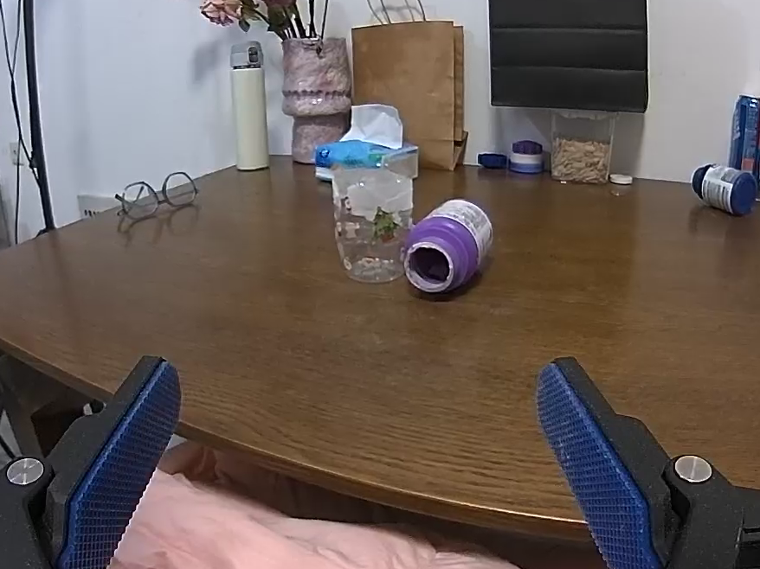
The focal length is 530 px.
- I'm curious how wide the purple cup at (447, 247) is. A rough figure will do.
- Around 3 inches, I'd say.
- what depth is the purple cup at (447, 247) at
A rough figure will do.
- Approximately 16 inches.
